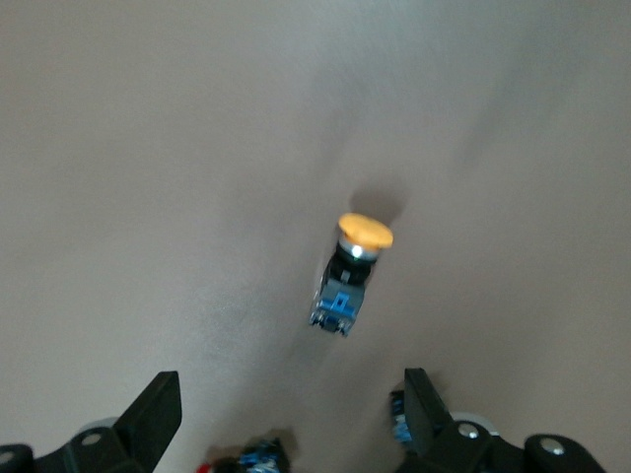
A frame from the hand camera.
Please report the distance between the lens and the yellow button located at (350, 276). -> 25.7 centimetres
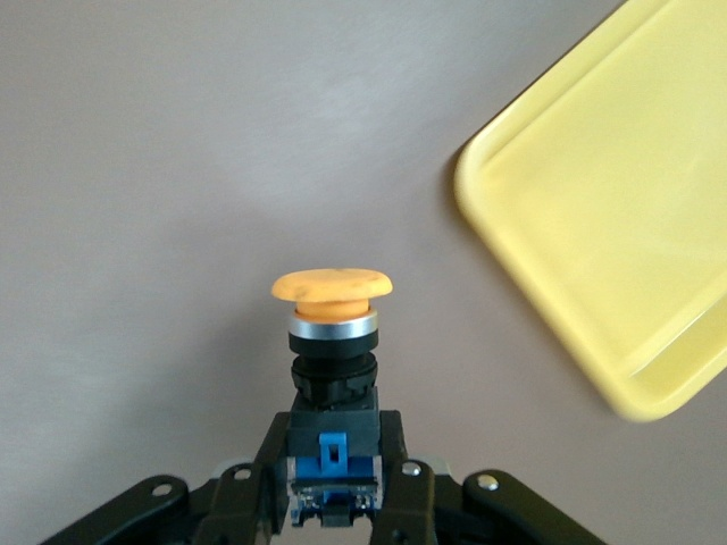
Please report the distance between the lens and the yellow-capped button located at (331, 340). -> 12.9 centimetres
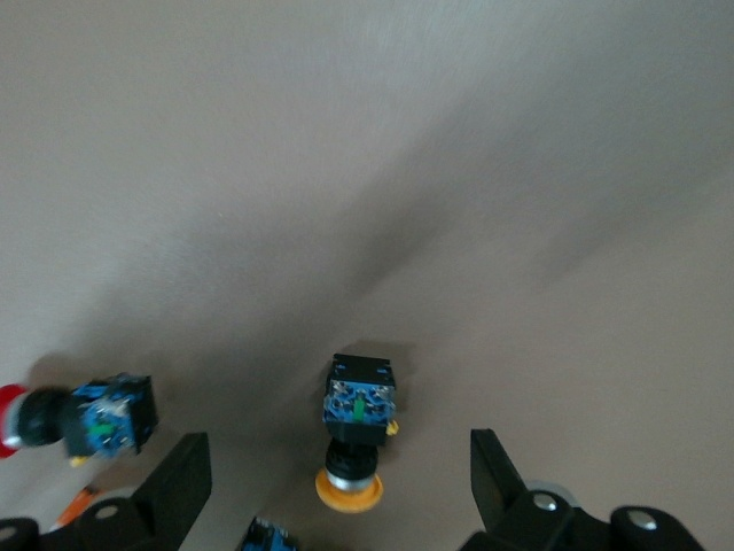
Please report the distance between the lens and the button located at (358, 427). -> 23.2 centimetres
